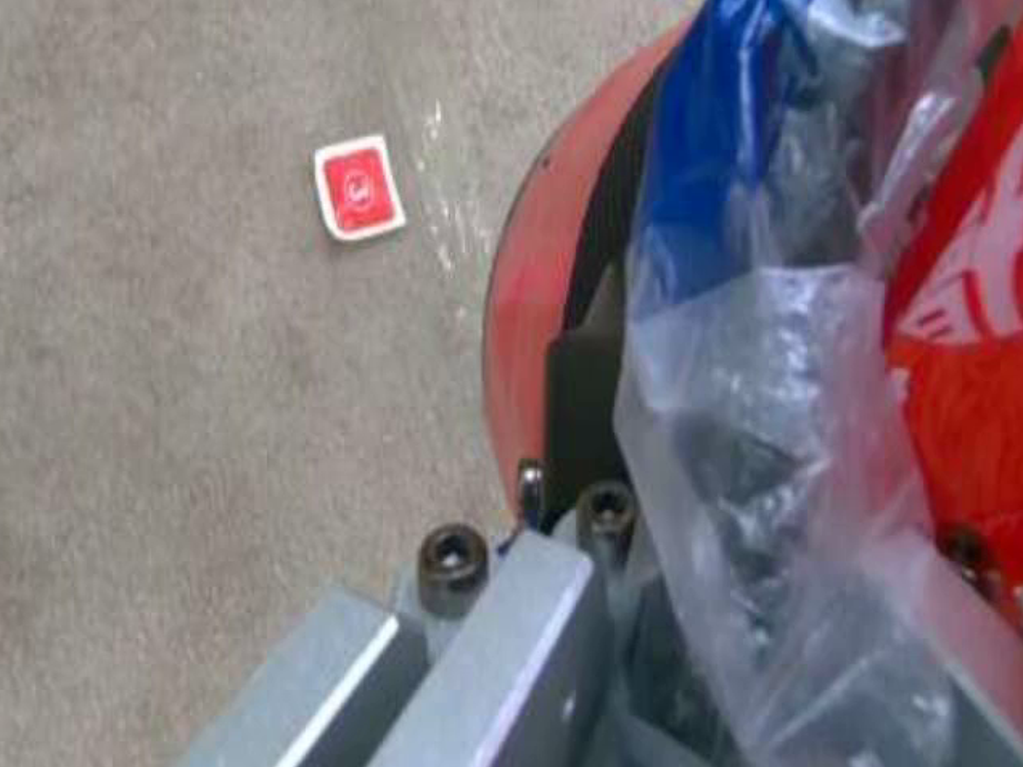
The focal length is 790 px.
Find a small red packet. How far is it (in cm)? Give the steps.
Location: (361, 192)
Endpoints: (316, 201), (394, 180)
Size in the image = √((394 − 316)² + (201 − 180)²) = 81 px
Actual size ≈ 5.0 cm
Depth = focal length × actual size / size in the image = 790 × 5.0 / 81 = 48.8 cm
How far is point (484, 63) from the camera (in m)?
0.566
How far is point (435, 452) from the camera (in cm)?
50.5
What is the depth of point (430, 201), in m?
0.527
